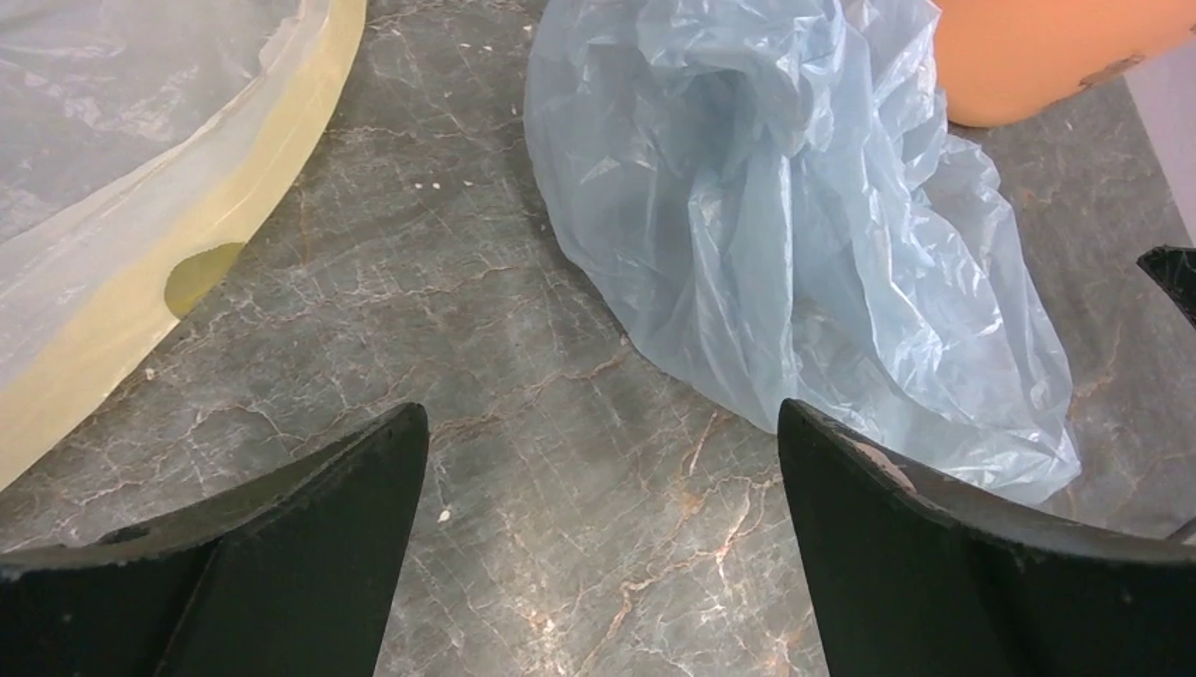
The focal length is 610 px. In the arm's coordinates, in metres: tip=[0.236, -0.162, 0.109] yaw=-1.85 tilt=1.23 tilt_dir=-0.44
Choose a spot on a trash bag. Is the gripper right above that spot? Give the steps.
Trash bag: at (783, 219)
Spot straight below the gripper: (491, 461)
Offset right in the picture ≈ 0.050 m
Offset up in the picture ≈ 0.057 m
Picture right, in the arm's axes = (cos(yaw), sin(yaw)) = (cos(-1.85), sin(-1.85)) = (-0.276, -0.961)
Picture up, in the arm's axes = (-sin(yaw), cos(yaw)) = (0.961, -0.276)
Move = offset right * picture right + offset up * picture up = 0.050 * (-0.276, -0.961) + 0.057 * (0.961, -0.276) = (0.041, -0.064) m
Goal = tip + move = (0.236, -0.162) + (0.041, -0.064) = (0.277, -0.226) m
Distance to move = sqrt(0.041^2 + (-0.064)^2) = 0.076 m
Lined up (within 0.02 m)? 0.076 >= 0.02, so no
